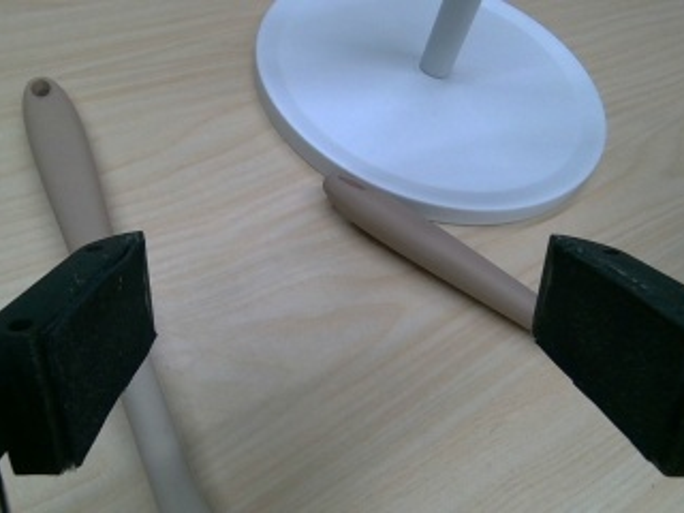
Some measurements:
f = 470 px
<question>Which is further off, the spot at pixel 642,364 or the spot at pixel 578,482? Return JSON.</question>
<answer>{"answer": "spot at pixel 578,482"}</answer>
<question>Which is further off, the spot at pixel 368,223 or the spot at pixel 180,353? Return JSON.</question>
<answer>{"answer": "spot at pixel 368,223"}</answer>
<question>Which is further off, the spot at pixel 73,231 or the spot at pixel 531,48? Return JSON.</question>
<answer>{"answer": "spot at pixel 531,48"}</answer>
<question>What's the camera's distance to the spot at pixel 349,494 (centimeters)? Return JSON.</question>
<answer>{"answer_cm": 16.1}</answer>
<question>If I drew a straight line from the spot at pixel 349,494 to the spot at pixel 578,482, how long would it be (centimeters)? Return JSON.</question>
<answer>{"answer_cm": 8.9}</answer>
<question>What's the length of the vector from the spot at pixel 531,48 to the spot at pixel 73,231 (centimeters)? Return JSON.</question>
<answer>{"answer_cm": 29.5}</answer>
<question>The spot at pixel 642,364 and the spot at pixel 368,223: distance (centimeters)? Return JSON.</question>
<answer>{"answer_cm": 14.0}</answer>
